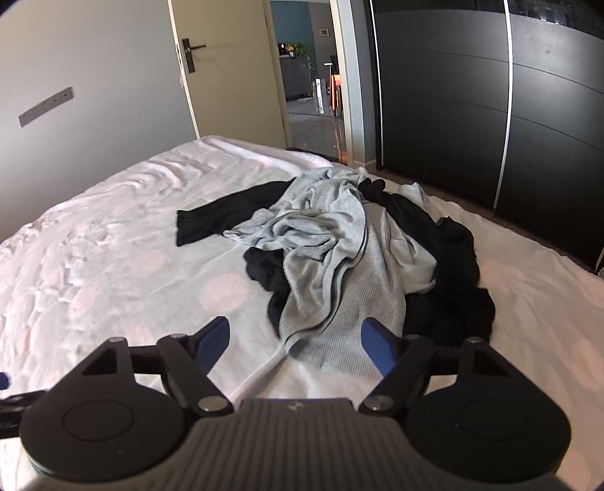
<question>If I'm looking through this camera, how far away is the ribbed grey garment at (340, 272)? A rough figure will do. Answer in a sentence.</question>
<answer>The estimated depth of the ribbed grey garment at (340, 272) from the camera is 29 cm.</answer>
<question>Does the camera see the black garment at (219, 219) from a shorter distance than the dark wardrobe at (491, 113)?</question>
<answer>yes</answer>
<question>Out of the open door at (227, 76) and the point at (287, 176), which one is the farther away? Answer in a sentence.</question>
<answer>Between the open door at (227, 76) and the point at (287, 176), the greater distance from the camera belongs to the open door at (227, 76).</answer>
<question>Along the viewing direction, how far away is the point at (331, 313)? A rough figure will do. Answer in a sentence.</question>
<answer>In this image, the depth of the point at (331, 313) is roughly 28 cm.</answer>
<question>Tell me how much more distant the point at (454, 172) is than the point at (185, 167). A rough figure will do. Answer in a sentence.</question>
<answer>The depth of the point at (454, 172) exceeds that of the point at (185, 167) by 45 cm.</answer>
